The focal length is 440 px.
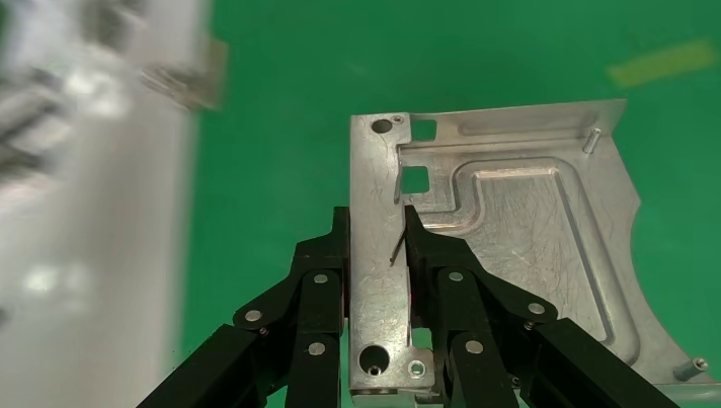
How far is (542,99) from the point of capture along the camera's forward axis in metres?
0.28

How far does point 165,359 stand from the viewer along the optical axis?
279mm

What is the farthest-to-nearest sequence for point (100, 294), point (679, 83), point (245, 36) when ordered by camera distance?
point (245, 36) > point (100, 294) > point (679, 83)

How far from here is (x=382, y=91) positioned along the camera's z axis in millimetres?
317

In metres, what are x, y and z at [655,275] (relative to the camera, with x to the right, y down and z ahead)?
(0.146, 0.036, 0.221)

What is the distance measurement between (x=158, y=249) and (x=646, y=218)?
31.1cm

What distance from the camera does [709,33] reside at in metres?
0.27

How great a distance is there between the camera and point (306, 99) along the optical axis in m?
0.34

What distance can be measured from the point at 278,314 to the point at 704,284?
21.3 cm

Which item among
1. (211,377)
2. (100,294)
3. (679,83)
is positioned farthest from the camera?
(100,294)

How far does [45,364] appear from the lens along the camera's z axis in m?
0.31

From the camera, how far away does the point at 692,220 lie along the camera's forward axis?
22.6 centimetres

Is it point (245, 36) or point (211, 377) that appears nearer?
point (211, 377)

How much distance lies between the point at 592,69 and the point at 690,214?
0.10 metres

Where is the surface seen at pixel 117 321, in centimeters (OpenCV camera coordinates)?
(-17.1, 8.3, 30.2)

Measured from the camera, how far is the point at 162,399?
8.3cm

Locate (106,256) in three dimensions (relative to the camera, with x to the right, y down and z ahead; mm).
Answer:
(-195, 40, 330)

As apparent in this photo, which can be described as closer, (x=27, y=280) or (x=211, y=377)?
(x=211, y=377)

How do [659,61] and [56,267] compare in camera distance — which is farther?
[56,267]

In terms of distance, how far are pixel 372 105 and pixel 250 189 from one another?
0.347ft

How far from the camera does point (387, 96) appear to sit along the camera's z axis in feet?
1.03

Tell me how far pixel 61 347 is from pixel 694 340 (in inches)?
15.22

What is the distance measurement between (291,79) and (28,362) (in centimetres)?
28.9
